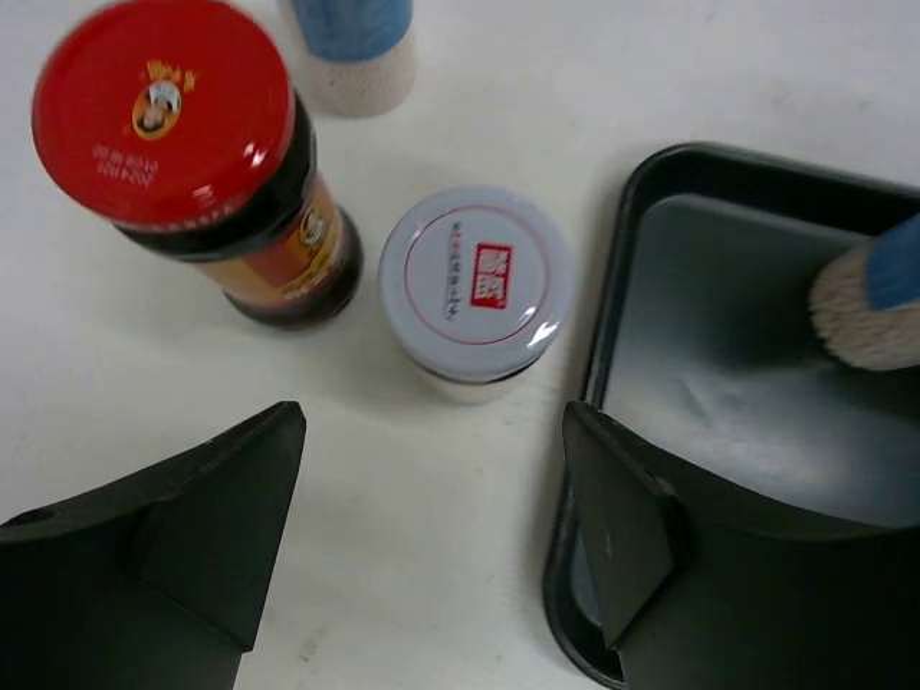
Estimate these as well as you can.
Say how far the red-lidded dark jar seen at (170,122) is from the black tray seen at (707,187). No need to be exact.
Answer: 0.24 m
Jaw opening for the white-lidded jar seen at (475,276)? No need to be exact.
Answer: 0.06 m
